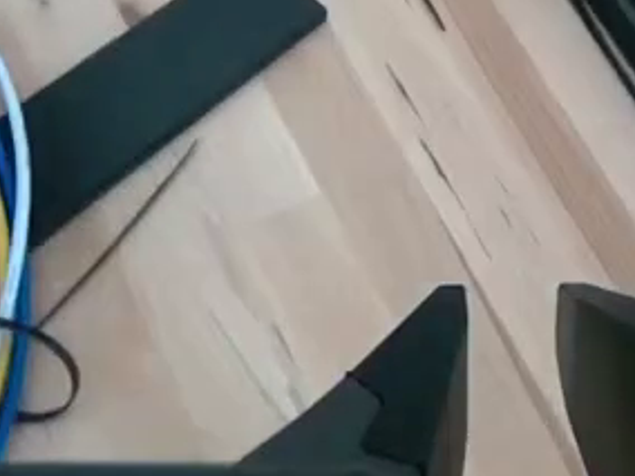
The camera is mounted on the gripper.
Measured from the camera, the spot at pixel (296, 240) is 12.6 inches away.
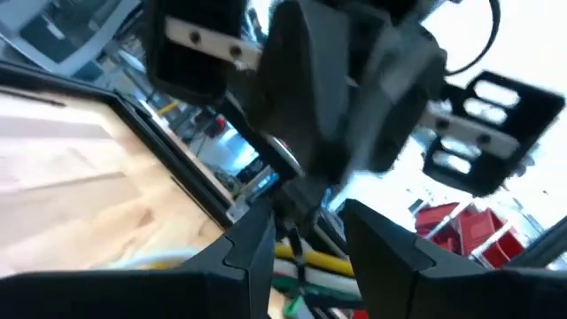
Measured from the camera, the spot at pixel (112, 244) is 10.8 inches away.
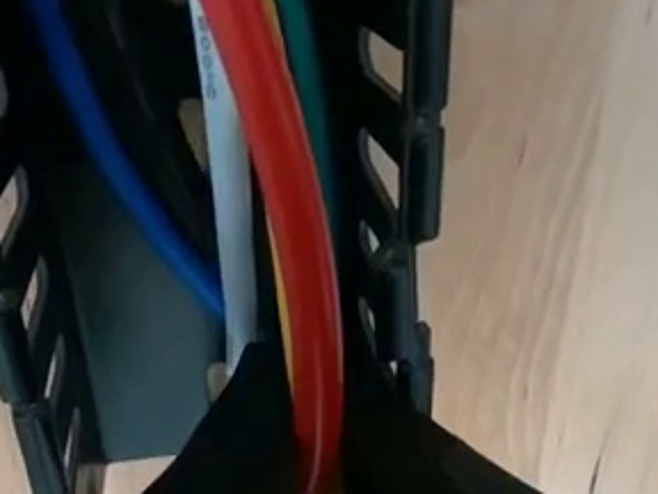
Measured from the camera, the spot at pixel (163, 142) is 4.2 inches away.
